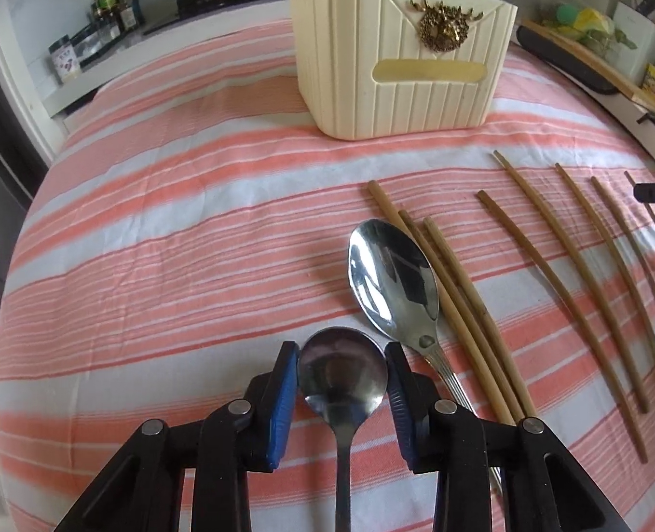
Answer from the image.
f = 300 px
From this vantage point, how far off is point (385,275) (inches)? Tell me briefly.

It's roughly 5.3 inches from the lens.

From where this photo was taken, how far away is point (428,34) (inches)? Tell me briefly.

Estimated at 5.5 inches.

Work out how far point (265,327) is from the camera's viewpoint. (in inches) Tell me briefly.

Its depth is about 5.5 inches.

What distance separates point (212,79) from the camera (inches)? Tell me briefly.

About 11.5 inches.

